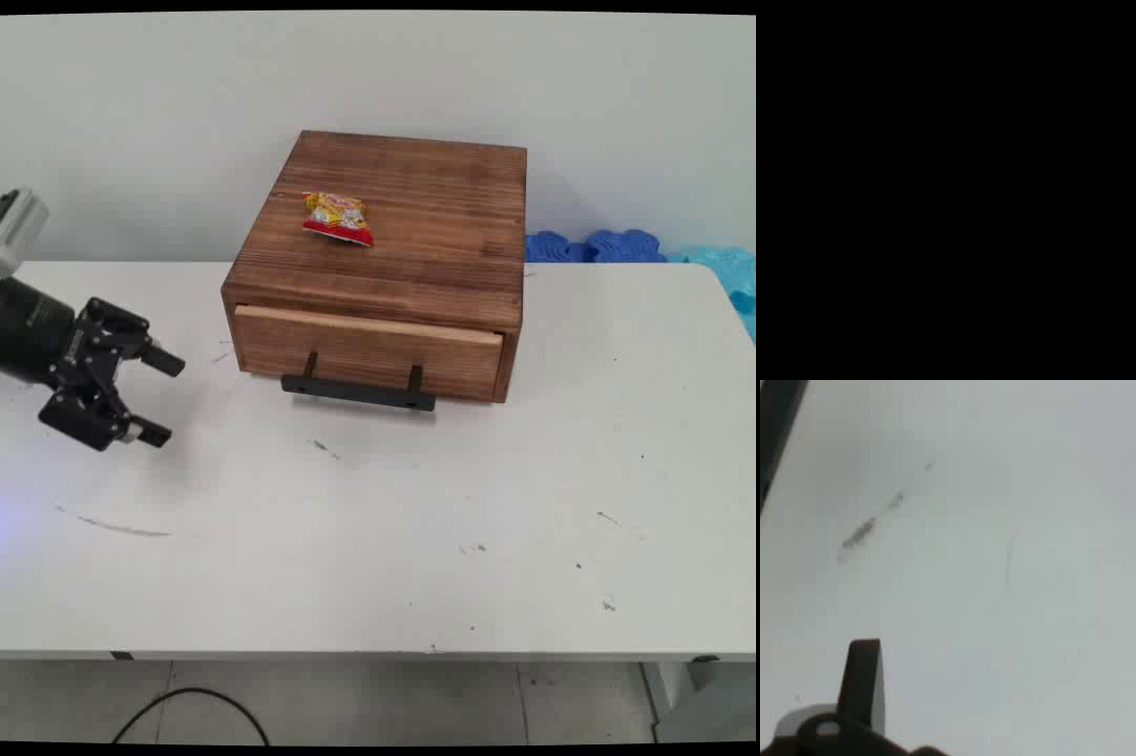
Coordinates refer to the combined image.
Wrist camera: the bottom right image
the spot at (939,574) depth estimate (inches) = 14.7
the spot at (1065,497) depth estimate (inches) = 15.7
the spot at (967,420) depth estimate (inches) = 16.4
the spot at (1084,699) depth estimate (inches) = 13.8
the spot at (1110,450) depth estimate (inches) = 16.2
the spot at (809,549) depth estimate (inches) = 14.8
